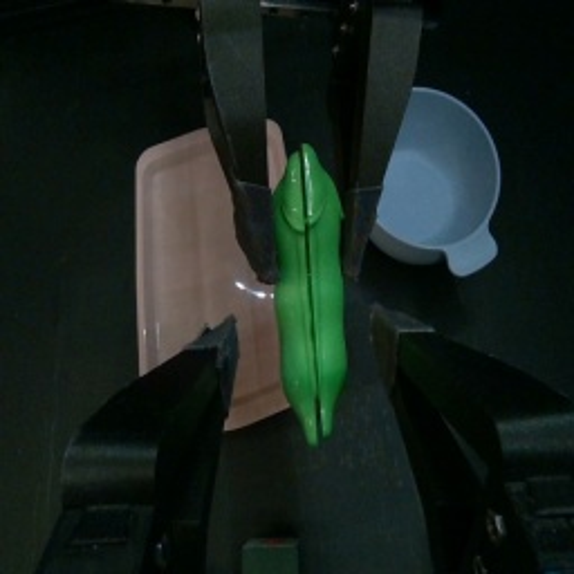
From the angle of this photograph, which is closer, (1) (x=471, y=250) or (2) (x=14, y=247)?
(1) (x=471, y=250)

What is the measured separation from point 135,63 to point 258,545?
410 mm

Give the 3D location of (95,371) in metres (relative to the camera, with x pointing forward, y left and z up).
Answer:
(0.295, 0.163, -0.054)

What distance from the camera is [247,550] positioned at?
22.3cm

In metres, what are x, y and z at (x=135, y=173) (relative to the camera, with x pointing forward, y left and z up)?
(0.335, 0.146, 0.080)

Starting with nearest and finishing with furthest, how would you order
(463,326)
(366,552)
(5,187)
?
(366,552)
(463,326)
(5,187)

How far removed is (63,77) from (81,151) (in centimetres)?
9.8

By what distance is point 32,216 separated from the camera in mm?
349

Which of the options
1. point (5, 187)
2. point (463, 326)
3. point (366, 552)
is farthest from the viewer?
point (5, 187)

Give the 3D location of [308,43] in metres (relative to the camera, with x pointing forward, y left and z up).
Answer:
(0.414, -0.023, 0.214)

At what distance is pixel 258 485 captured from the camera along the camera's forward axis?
0.865 ft

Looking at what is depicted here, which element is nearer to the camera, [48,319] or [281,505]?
[281,505]

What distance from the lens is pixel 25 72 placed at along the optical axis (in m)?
0.419

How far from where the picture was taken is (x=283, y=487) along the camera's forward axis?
10.33 inches

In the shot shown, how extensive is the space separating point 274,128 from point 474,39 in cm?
25.5

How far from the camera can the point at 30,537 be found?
256 millimetres

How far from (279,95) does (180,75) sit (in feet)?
0.392

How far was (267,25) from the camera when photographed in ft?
1.399

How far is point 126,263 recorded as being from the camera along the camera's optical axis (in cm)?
32.7

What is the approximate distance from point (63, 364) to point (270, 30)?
352 millimetres

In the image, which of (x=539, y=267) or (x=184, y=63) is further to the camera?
(x=184, y=63)

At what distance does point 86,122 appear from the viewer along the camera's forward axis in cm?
38.8

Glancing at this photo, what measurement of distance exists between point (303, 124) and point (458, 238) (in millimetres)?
183
